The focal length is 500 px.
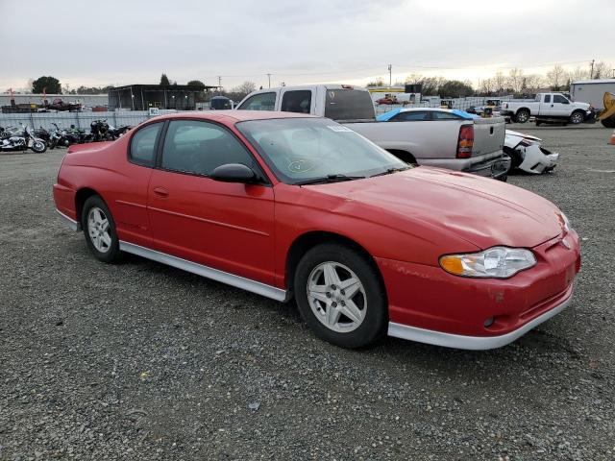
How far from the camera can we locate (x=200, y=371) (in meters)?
3.05

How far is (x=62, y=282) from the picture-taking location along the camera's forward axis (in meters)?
4.61

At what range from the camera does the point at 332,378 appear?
2.94m

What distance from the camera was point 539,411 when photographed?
260 cm

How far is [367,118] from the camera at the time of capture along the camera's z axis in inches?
367

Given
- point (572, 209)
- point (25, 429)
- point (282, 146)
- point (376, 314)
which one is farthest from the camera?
point (572, 209)

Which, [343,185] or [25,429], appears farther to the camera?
[343,185]

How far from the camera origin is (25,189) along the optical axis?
997cm

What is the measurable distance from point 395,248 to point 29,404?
7.25ft

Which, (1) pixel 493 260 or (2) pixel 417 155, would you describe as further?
(2) pixel 417 155

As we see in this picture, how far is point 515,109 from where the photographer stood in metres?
35.2

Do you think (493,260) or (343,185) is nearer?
(493,260)

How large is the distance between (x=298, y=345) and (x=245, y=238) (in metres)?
0.86

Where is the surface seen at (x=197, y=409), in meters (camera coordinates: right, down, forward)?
(-0.59, 0.96, 2.67)

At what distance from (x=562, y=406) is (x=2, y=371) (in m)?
3.28

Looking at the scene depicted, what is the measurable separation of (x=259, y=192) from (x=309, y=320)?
3.14 ft

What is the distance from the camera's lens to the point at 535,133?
86.7ft

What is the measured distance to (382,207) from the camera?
119 inches

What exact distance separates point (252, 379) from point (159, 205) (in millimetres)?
1928

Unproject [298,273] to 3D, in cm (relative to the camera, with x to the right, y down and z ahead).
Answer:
(-6, 29, 336)

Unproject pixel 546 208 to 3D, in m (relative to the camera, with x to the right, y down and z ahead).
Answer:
(1.68, -0.15, 3.50)

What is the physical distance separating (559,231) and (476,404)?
1283 mm

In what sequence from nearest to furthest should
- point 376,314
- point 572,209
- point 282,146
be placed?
point 376,314
point 282,146
point 572,209
